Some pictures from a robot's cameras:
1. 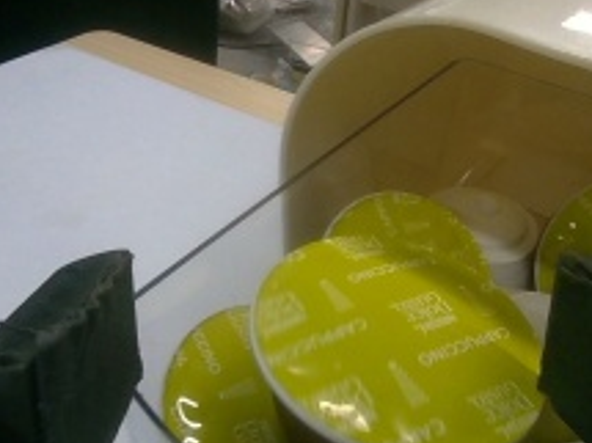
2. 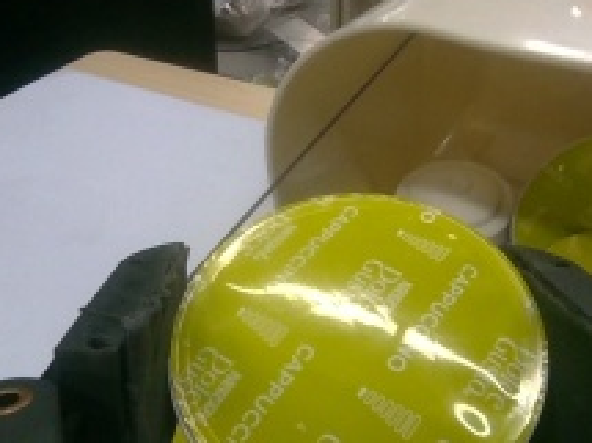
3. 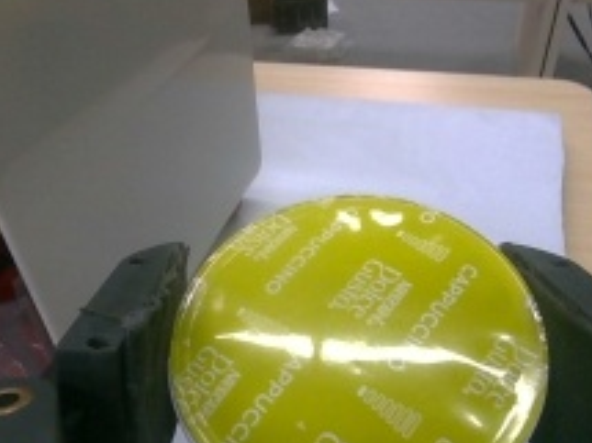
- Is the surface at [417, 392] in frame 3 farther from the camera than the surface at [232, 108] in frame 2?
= no
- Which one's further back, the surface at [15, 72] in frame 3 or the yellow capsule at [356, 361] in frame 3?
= surface at [15, 72] in frame 3
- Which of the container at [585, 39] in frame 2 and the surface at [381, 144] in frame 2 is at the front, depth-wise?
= container at [585, 39] in frame 2
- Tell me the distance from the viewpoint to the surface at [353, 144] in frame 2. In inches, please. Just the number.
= 8
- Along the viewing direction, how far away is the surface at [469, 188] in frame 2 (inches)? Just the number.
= 7
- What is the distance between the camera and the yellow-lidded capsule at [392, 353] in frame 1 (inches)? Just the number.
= 5
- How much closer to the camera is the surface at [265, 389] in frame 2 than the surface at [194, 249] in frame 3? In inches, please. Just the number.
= 6
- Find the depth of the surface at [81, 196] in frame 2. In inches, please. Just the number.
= 17
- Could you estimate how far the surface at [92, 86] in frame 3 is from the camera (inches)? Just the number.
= 6
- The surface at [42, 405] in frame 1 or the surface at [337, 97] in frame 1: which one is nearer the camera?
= surface at [42, 405] in frame 1
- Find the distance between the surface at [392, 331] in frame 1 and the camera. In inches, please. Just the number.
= 5
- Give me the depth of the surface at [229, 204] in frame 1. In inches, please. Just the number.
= 16
